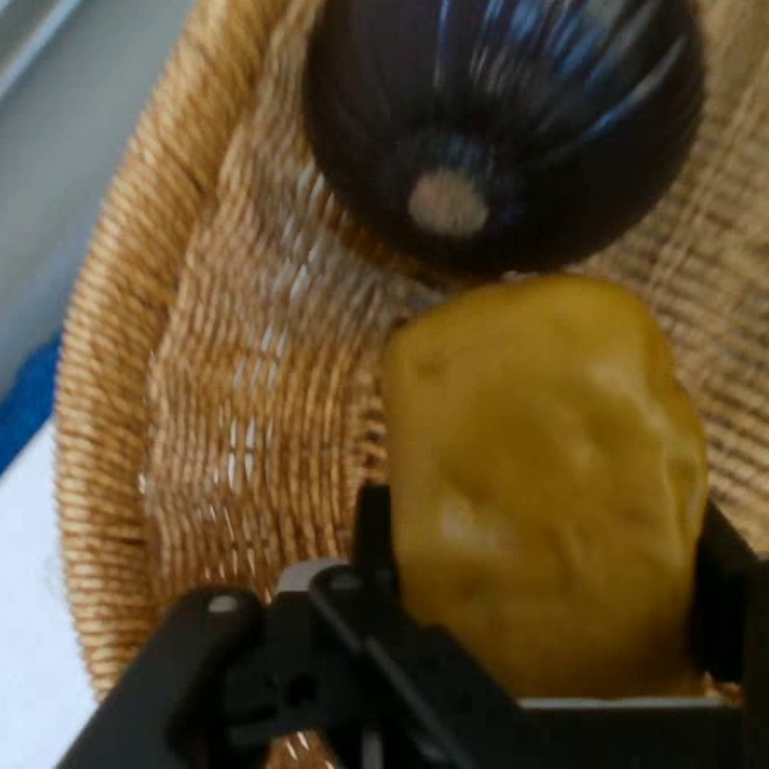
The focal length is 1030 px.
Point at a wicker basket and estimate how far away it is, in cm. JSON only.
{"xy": [236, 309], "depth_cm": 24.5}
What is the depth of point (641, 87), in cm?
19.5
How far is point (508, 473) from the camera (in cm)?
14.9
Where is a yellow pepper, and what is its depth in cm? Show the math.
Pixel: (549, 462)
Opposite edges: (393, 500), (704, 479)
Size in the image = √((704 − 393)² + (500 − 479)²) = 312 px
Physical size ≈ 4.5 cm
Depth = focal length × physical size ÷ size in the image = 1030 × 4.5 ÷ 312 = 14.9 cm
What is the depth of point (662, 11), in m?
0.192
